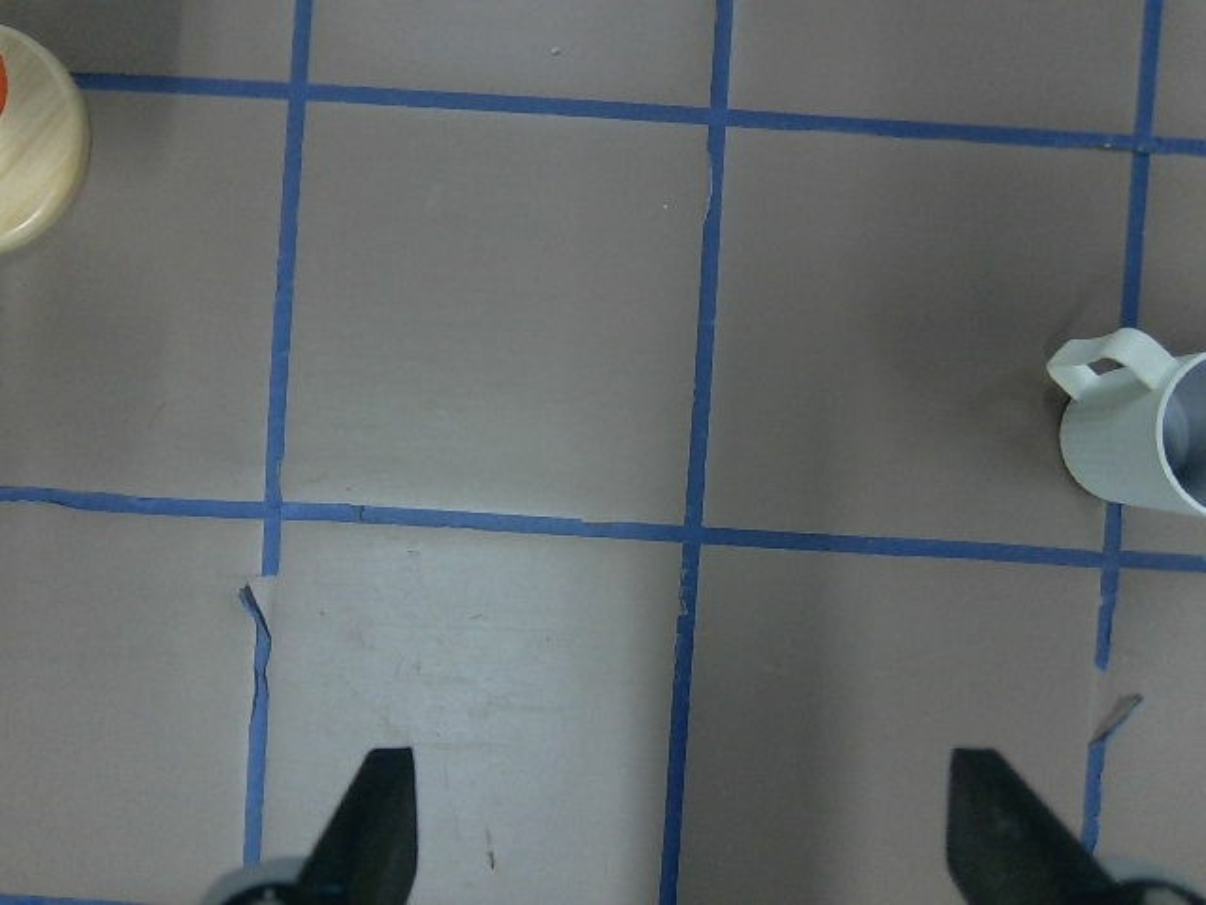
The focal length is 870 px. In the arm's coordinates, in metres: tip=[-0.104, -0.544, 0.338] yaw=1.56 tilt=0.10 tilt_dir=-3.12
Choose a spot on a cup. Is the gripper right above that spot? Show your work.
Cup: at (1133, 432)
Going straight down, the gripper lands at: (633, 554)
Error right in the image ≈ 0.245 m
Error up in the image ≈ 0.067 m
Image right, in the arm's axes = (cos(yaw), sin(yaw)) = (cos(1.56), sin(1.56)) = (0.011, 1.000)
Image up, in the arm's axes = (-sin(yaw), cos(yaw)) = (-1.000, 0.011)
Move = error right * image right + error up * image up = 0.245 * (0.011, 1.000) + 0.067 * (-1.000, 0.011) = (-0.064, 0.246) m
Target = tip + move = (-0.104, -0.544) + (-0.064, 0.246) = (-0.168, -0.298) m
Length of the move = sqrt((-0.064)^2 + 0.246^2) = 0.254 m
Lined up (within 0.02 m)? 0.254 >= 0.02, so no
